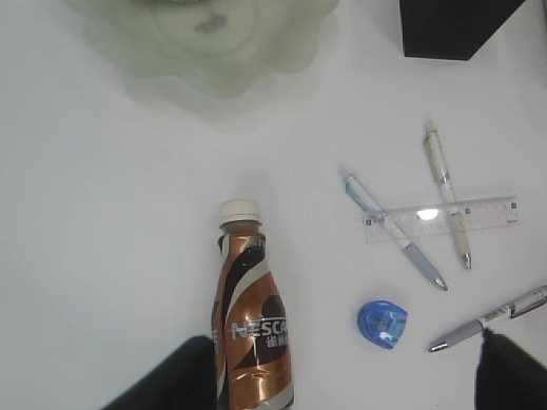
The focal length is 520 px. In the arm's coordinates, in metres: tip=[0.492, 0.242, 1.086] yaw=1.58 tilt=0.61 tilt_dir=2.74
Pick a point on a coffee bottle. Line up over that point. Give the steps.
Coffee bottle: at (251, 317)
Going straight down, the gripper lands at: (242, 344)
Gap right in the image ≈ 0.005 m
Gap up in the image ≈ 0.019 m
Image right, in the arm's axes = (cos(yaw), sin(yaw)) = (cos(1.58), sin(1.58)) = (-0.009, 1.000)
Image up, in the arm's axes = (-sin(yaw), cos(yaw)) = (-1.000, -0.009)
Move = gap right · image right + gap up · image up = 0.005 · (-0.009, 1.000) + 0.019 · (-1.000, -0.009) = (-0.019, 0.005) m
New position = tip + move = (0.492, 0.242) + (-0.019, 0.005) = (0.473, 0.247) m
Length of the move = √((-0.019)² + 0.005²) = 0.01965 m
Already lined up (within 0.02 m)? 0.01965 < 0.02, so yes
